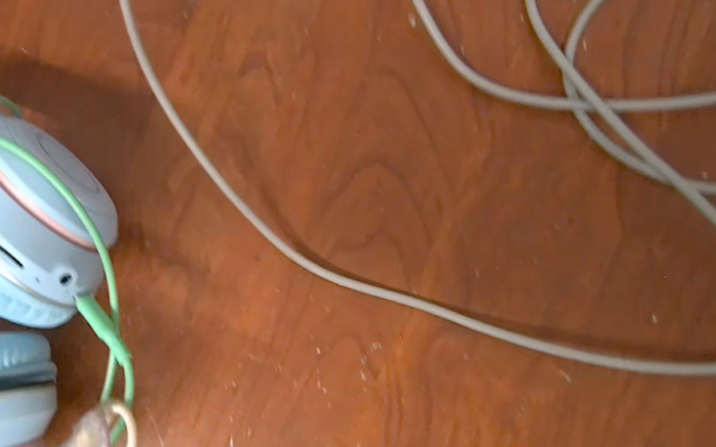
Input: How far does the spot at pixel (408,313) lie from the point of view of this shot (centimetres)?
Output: 25.0cm
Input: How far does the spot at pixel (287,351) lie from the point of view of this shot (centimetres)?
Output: 24.1cm
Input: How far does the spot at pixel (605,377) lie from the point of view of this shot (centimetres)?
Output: 25.4cm
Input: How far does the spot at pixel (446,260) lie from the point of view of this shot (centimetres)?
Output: 25.5cm
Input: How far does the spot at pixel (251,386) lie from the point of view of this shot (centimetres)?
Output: 23.7cm
